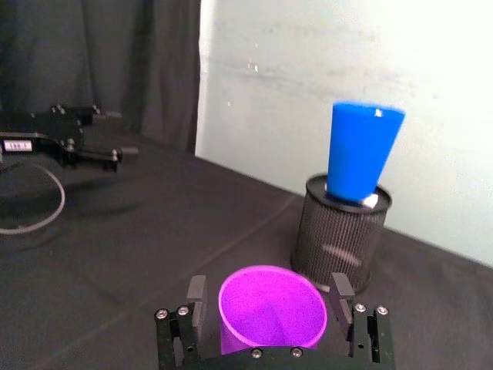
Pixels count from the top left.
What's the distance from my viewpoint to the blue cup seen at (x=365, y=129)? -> The depth is 248 millimetres.
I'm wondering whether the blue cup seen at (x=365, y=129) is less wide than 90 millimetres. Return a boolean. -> True
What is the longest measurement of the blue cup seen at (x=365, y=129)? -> It measures roughly 96 millimetres.
